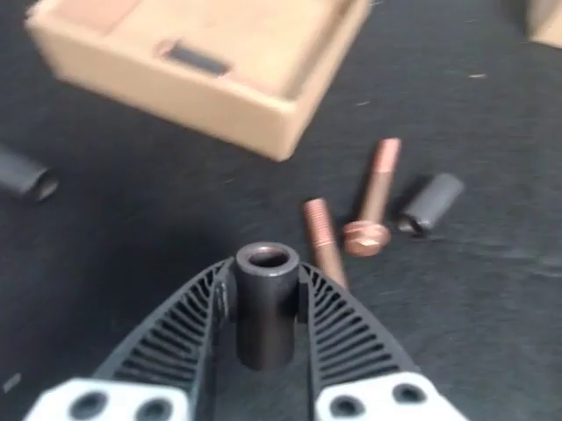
How far into the scene is the loose sleeve at pixel column 430, row 202, counting from the camera (m)?
0.218

How far into the scene is the black sleeve at pixel column 265, row 307, counting from the camera (m)?
0.121

How far into the scene is the spot at pixel column 423, row 302, counting from the camera (m)?
0.200

How far into the scene is the spot at pixel column 470, row 64, counting from the camera (m)?
0.299

